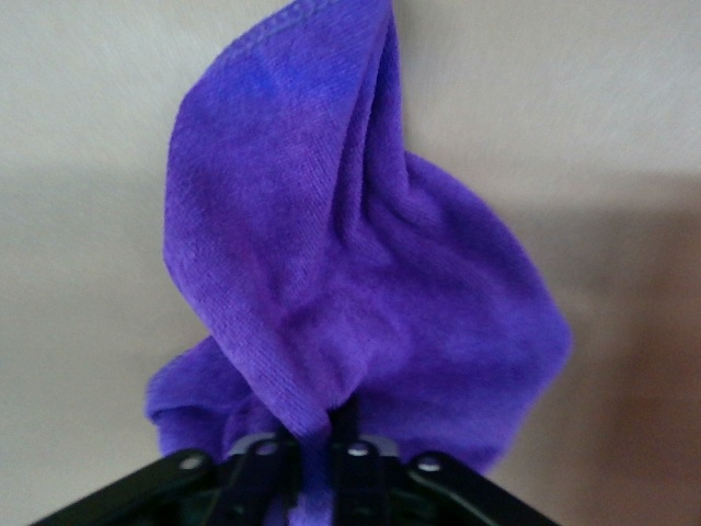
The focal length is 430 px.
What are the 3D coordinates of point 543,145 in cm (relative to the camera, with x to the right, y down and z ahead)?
(6.7, -4.2, 14.8)

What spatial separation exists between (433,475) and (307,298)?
6.2 cm

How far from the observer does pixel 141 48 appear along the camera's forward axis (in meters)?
0.15

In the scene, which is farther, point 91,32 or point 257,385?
point 91,32

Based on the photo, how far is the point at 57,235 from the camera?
16.7cm

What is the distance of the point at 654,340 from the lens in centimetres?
16.4

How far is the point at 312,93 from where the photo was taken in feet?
0.41

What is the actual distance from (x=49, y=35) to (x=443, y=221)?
15.2 centimetres

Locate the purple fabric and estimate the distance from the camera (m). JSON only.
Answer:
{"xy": [362, 307], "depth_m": 0.143}

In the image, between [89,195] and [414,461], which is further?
[89,195]

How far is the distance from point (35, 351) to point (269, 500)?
0.483ft

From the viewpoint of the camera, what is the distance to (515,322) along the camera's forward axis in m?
0.14

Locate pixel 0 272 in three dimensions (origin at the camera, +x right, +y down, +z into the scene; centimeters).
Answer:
(-14.5, 0.3, 17.2)

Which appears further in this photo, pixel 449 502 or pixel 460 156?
pixel 460 156

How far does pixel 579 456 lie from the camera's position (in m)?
0.18

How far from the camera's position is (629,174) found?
14.9cm

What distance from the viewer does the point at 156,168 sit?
158mm

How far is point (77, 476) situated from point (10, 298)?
9.0cm
